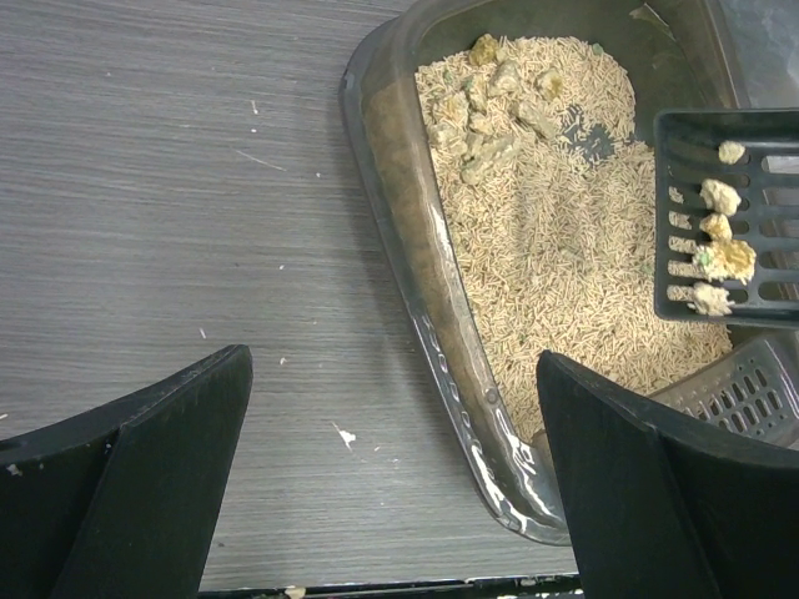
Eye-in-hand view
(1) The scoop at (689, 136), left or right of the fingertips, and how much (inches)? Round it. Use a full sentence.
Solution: Compared with the fingertips, the scoop at (689, 136) sits off to the side by 5 inches to the right.
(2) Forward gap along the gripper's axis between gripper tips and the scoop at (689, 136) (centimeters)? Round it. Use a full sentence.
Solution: Measured along the approach axis, the fingertips are short of the scoop at (689, 136) by 12 centimeters.
